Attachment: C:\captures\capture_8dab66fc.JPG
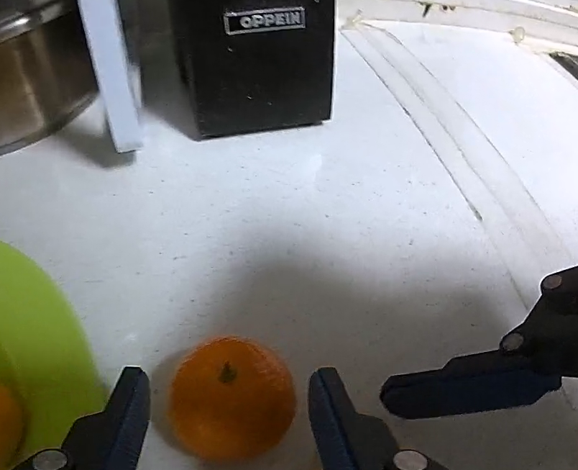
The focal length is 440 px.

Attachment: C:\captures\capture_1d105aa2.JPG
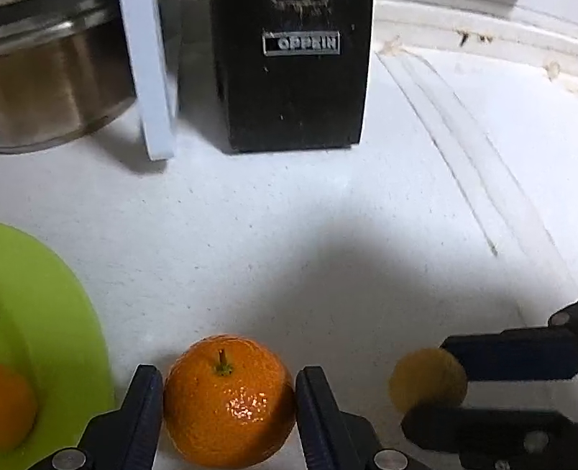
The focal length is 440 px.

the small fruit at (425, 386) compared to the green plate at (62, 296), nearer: small fruit
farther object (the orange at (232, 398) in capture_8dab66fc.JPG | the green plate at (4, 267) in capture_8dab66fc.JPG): green plate
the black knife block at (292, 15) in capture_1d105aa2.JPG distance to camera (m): 0.210
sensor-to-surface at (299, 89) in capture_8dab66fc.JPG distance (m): 0.242
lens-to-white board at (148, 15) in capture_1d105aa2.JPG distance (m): 0.167
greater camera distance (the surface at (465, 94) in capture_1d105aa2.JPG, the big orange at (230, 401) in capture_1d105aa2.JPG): surface at (465, 94) in capture_1d105aa2.JPG
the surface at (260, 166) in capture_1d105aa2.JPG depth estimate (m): 0.255
